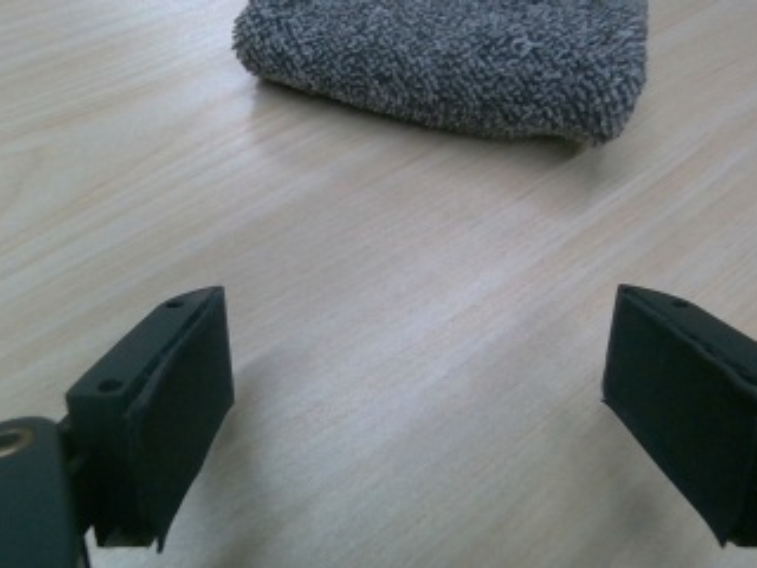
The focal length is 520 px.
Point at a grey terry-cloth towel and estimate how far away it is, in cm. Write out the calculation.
Position in the image: (493, 67)
Edges: (251, 72), (644, 72)
Size in the image = 644 - 251 = 393 px
Real size: about 10.6 cm
Depth = focal length * real size / size in the image = 520 * 10.6 / 393 = 14.0 cm
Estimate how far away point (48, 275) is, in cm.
12.6
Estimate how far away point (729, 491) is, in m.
0.07
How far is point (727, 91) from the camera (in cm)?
17.2
